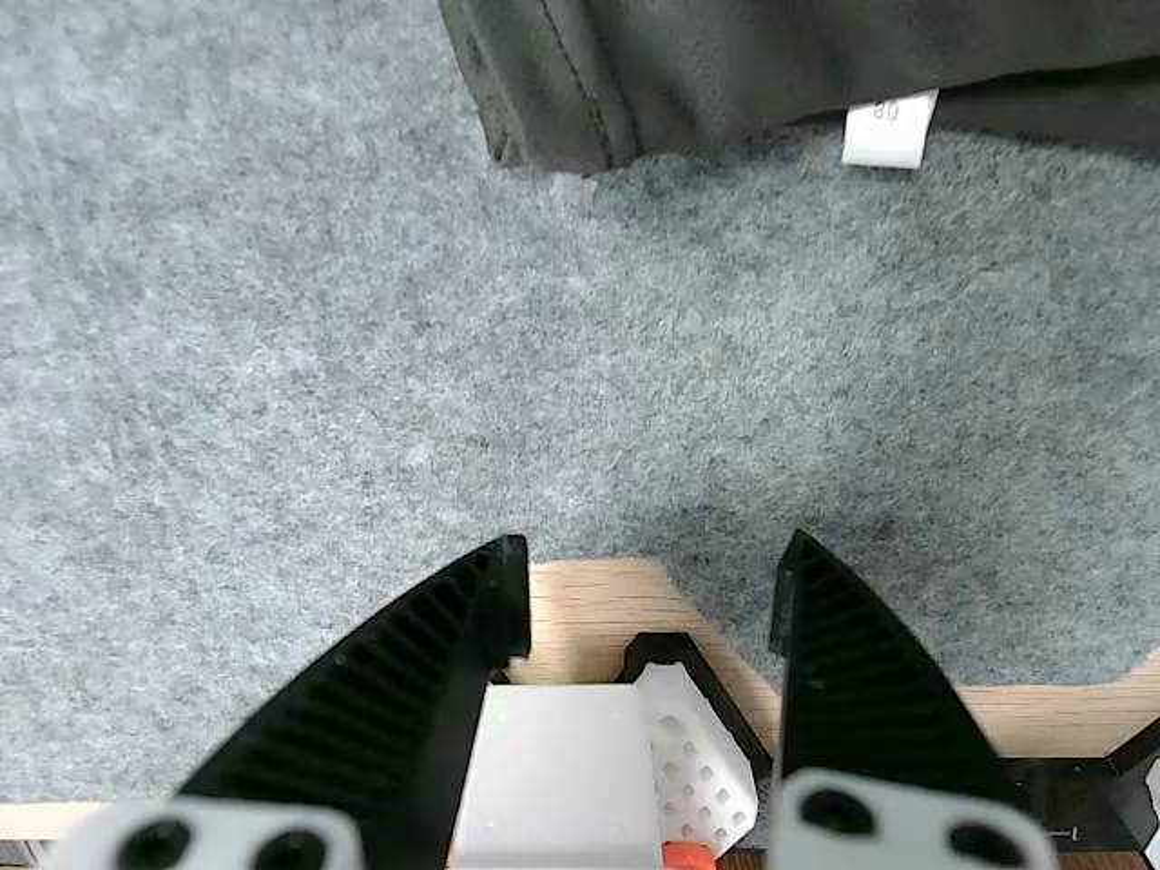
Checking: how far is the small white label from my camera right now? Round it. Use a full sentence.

The range from the camera to the small white label is 15 cm.

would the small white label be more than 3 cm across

No

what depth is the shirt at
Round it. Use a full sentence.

The shirt appears at a camera distance of 15 cm.

